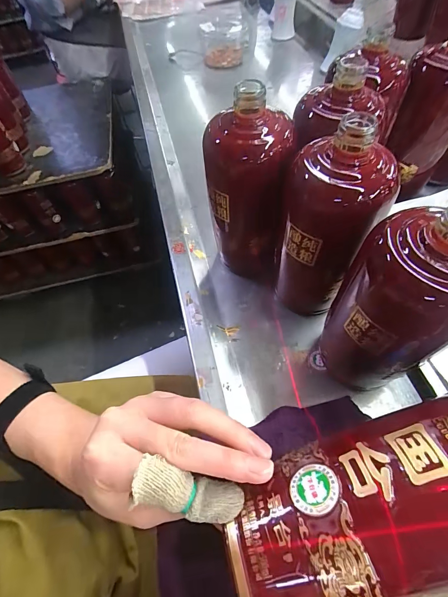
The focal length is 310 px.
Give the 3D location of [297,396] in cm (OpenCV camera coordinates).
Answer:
(7.1, 9.5, 29.6)

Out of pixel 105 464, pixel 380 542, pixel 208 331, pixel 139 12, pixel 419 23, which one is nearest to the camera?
pixel 380 542

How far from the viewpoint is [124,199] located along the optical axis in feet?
3.286

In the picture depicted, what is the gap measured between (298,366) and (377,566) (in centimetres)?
18.0

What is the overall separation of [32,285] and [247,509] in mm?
1292

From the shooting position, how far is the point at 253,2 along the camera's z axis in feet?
3.366

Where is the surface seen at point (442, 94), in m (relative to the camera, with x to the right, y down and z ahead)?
(0.233, -0.217, 0.326)

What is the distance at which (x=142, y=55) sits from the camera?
0.849 meters

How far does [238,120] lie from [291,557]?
0.948ft

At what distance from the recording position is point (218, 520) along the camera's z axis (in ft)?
0.556

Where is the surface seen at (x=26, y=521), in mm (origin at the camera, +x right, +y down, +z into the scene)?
(-172, 194, 266)

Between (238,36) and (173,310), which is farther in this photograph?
(173,310)

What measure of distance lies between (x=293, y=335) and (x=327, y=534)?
200 millimetres

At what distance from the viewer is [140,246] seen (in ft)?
3.843

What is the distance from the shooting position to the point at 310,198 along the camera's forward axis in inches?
9.34

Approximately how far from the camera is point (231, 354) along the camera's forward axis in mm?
322

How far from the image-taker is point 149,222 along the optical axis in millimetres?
1101

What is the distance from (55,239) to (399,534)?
1133mm

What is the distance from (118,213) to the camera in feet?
3.356

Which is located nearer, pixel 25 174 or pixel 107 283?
pixel 25 174

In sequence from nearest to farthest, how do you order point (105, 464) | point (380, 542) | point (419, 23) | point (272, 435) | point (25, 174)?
point (380, 542) → point (105, 464) → point (272, 435) → point (419, 23) → point (25, 174)

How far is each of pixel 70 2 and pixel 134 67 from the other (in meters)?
0.728

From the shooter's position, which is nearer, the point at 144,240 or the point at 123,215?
the point at 123,215
